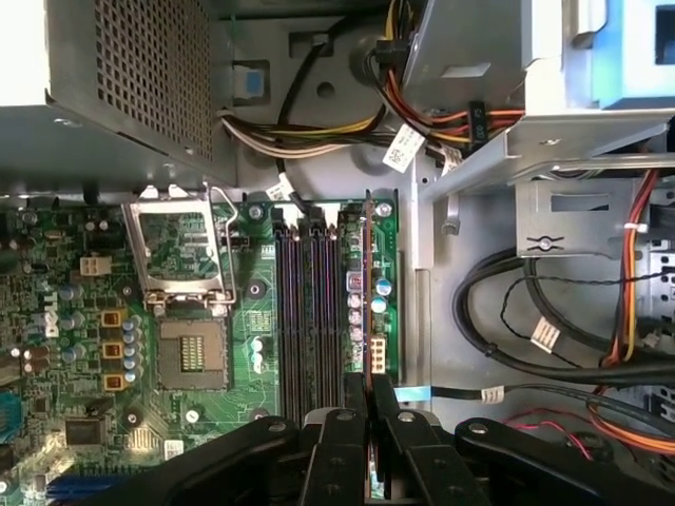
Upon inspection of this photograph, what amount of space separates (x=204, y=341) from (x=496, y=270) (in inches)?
6.73

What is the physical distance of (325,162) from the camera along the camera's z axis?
0.802 ft

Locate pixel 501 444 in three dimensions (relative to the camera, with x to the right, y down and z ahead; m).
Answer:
(0.039, 0.044, 0.098)

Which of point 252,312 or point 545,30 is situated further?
point 252,312

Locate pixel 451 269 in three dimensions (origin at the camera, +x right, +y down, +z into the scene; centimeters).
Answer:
(6.8, 0.7, 24.8)

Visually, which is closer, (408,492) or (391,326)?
(408,492)

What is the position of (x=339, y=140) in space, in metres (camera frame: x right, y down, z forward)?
(0.001, -0.066, 0.234)

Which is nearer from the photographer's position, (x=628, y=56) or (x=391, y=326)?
(x=628, y=56)

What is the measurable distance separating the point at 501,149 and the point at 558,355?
0.18 meters

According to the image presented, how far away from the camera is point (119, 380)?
0.24 metres

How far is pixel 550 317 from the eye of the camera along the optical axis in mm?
215

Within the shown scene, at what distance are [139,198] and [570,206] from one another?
209 millimetres

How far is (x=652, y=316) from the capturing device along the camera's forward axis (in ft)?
0.79

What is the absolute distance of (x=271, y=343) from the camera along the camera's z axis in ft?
0.79

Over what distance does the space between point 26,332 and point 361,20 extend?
268mm

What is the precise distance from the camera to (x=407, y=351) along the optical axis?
0.25 metres

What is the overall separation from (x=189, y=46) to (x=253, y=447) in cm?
16.4

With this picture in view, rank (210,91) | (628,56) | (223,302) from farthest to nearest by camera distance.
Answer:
(223,302)
(210,91)
(628,56)

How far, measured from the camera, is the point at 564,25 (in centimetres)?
8.6

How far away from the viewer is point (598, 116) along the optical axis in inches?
3.48

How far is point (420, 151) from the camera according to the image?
235 millimetres

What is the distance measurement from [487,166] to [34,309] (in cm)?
26.1

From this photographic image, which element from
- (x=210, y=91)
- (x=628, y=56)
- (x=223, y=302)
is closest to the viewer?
(x=628, y=56)
